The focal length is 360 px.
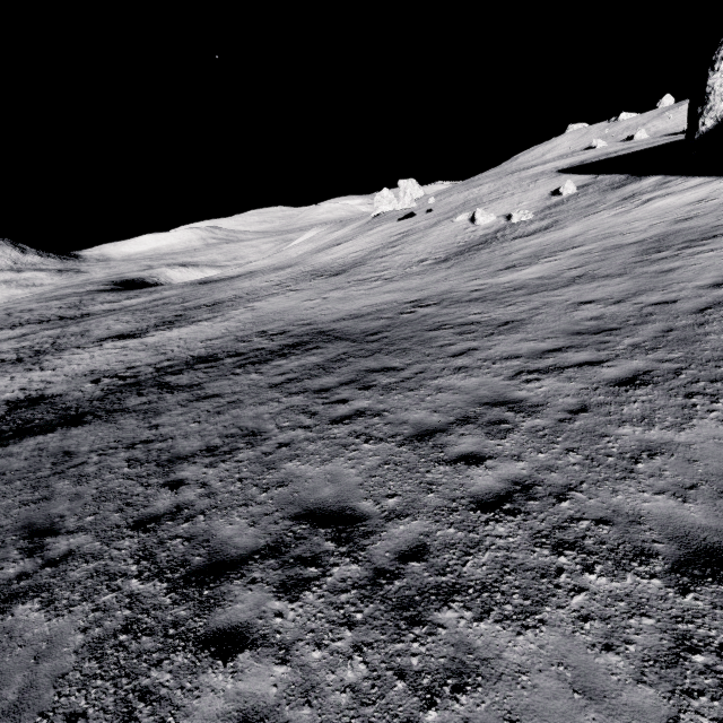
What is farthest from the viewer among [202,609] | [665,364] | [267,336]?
[267,336]

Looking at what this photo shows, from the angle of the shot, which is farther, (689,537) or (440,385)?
(440,385)

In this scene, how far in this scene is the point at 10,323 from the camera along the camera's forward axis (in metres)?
66.4

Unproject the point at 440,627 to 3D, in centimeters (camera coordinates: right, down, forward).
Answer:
(79, 268, 365)

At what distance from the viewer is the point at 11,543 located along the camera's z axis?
657 centimetres

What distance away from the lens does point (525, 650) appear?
130 inches

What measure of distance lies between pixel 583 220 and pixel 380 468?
23386 mm

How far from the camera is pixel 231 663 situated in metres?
3.76

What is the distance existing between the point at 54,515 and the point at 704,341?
13740mm

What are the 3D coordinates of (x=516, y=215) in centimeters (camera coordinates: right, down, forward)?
(1241, -1169, 2888)

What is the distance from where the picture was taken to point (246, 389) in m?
12.1

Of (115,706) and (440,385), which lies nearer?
(115,706)

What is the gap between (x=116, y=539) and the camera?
19.9 feet

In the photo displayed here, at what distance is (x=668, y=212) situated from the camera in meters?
17.6

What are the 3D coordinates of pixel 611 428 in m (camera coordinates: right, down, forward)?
(4.04, 1.09, 5.84)

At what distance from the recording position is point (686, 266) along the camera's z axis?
1180 centimetres

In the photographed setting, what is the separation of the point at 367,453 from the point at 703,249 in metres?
14.3

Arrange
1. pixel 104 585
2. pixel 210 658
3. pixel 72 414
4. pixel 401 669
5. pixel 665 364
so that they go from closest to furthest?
pixel 401 669 → pixel 210 658 → pixel 104 585 → pixel 665 364 → pixel 72 414

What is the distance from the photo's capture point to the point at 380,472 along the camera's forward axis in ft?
20.3

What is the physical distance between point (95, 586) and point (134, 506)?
1.87 meters

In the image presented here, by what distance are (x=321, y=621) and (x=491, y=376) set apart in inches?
248

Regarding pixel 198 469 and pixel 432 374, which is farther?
pixel 432 374

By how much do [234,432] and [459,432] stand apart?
5.56 meters
